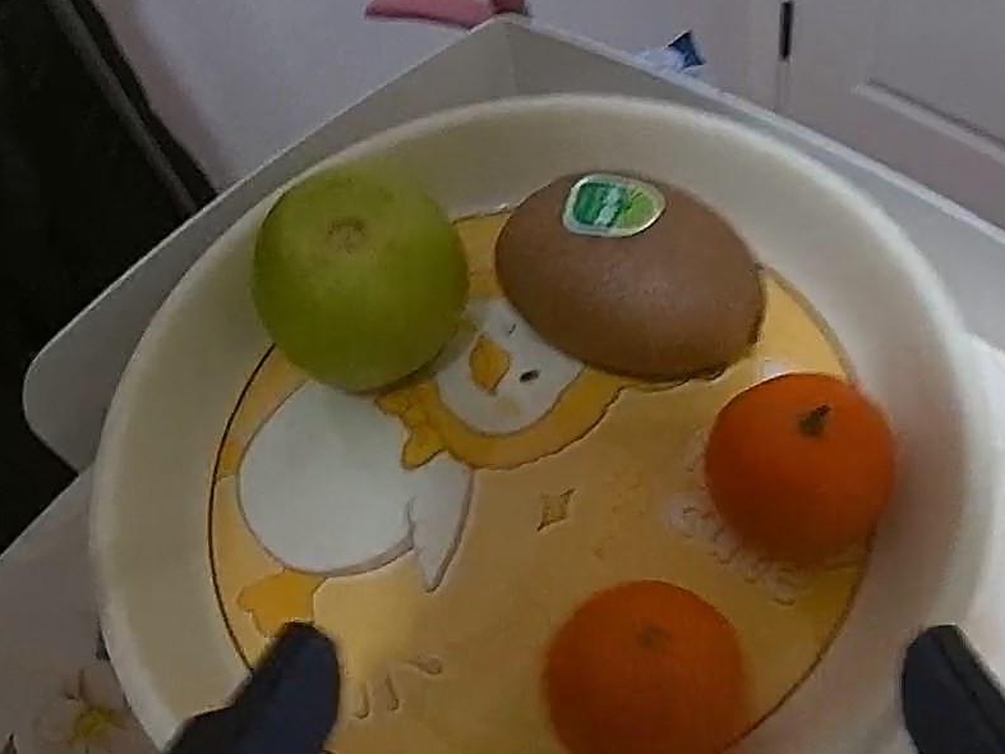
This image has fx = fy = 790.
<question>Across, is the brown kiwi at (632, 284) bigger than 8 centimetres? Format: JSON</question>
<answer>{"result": false}</answer>
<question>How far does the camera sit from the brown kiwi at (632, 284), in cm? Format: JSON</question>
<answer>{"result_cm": 16.6}</answer>
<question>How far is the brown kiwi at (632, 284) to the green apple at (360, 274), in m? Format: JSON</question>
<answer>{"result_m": 0.059}</answer>
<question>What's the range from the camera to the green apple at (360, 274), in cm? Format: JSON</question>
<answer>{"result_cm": 16.1}</answer>
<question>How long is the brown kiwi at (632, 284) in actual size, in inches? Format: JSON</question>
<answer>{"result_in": 2.5}</answer>
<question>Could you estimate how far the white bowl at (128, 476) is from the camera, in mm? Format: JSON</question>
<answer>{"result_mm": 158}</answer>
